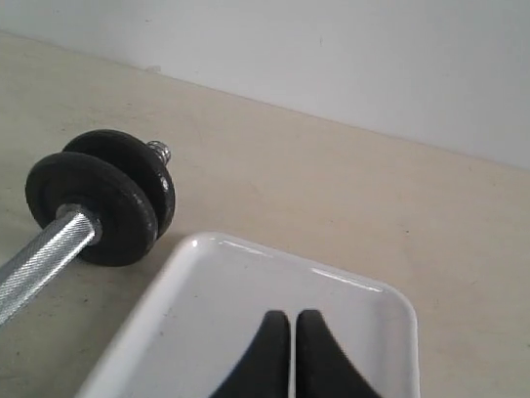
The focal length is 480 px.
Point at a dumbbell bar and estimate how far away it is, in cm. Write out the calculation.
Position in the image: (101, 196)
Endpoints: (38, 163), (88, 261)
Apparent size = sqrt((88 - 38)^2 + (261 - 163)^2) = 110 px
Physical size: about 7.7 cm
Distance = focal length * physical size / apparent size = 480 * 7.7 / 110 = 33.6 cm
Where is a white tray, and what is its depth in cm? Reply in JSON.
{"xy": [194, 323], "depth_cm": 33.5}
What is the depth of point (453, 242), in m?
0.492
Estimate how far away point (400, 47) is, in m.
0.605
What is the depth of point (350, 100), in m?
0.655
